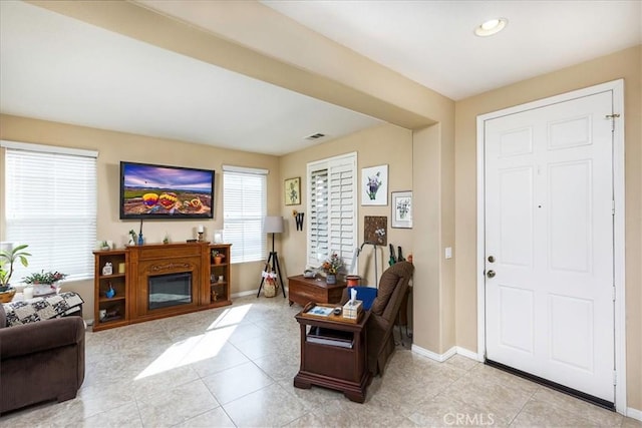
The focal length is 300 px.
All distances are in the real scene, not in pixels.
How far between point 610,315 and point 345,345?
199 centimetres

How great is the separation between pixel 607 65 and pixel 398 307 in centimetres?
249

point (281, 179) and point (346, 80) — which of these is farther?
point (281, 179)

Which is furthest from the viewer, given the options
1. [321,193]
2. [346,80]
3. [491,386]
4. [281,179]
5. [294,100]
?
[281,179]

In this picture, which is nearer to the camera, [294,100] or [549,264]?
[549,264]

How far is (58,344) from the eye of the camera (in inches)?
90.7

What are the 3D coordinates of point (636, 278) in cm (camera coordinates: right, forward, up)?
(224, 213, -46)

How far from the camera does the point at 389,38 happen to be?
205 centimetres

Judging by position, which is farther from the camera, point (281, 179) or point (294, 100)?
point (281, 179)

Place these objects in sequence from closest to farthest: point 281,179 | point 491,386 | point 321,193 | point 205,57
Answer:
1. point 205,57
2. point 491,386
3. point 321,193
4. point 281,179

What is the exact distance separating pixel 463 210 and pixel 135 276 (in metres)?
4.26

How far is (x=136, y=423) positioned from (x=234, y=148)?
4.19m

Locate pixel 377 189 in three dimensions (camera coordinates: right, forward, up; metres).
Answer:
(0.77, 4.08, 0.33)

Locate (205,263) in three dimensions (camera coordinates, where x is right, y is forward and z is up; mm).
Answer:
(-1829, 4754, -776)

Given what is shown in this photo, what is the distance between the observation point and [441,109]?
298 centimetres

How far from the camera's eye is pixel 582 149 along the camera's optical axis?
7.72 ft

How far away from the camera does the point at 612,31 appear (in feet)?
6.47

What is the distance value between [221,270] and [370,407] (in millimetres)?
3646

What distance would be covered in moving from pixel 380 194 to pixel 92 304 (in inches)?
165

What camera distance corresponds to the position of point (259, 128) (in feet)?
13.6

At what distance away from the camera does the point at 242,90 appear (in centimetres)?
291

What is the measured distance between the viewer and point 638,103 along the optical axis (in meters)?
2.12

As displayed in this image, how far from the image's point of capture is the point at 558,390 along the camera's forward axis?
8.05ft
